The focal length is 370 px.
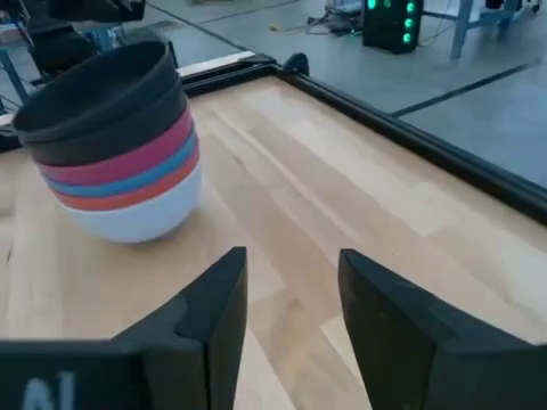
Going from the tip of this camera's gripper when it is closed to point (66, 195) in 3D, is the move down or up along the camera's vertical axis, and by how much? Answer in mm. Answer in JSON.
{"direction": "up", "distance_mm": 27}

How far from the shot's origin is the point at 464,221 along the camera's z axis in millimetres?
377

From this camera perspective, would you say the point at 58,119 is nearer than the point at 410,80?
Yes

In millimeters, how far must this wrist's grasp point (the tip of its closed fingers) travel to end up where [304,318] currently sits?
209

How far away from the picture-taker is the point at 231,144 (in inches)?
21.58

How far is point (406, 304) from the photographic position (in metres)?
0.07

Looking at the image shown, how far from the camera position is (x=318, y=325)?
0.30 meters

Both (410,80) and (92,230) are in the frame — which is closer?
(92,230)

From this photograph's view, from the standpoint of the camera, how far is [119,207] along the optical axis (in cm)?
32.0

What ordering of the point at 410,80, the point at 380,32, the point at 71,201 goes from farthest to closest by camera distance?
the point at 380,32, the point at 410,80, the point at 71,201

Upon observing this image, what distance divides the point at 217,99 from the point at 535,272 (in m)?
0.56

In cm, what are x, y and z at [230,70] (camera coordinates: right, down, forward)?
(-8.8, -27.7, 75.0)

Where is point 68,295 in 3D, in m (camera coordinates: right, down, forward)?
(-0.195, 0.086, 0.344)

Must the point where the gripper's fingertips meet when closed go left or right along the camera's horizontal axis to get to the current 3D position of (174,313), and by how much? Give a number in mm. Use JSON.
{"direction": "left", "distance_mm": 25}

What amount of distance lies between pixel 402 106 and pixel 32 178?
2.34 meters

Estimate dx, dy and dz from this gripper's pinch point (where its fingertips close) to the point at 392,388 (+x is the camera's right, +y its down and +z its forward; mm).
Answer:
(18, 21, -30)

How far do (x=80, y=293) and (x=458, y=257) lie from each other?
35.6 cm

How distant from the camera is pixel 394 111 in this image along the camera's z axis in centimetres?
239.2

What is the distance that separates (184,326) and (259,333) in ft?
0.82

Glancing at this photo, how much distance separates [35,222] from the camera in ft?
1.44

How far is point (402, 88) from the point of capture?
8.749 ft

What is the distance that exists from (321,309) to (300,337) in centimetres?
3.2

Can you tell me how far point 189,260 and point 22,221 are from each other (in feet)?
0.79

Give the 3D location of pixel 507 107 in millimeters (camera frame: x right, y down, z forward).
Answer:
(1444, -602, 2295)

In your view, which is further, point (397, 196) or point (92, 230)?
point (397, 196)

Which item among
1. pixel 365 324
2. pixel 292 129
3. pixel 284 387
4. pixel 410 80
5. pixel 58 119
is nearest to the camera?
pixel 365 324

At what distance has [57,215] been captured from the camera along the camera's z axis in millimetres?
448
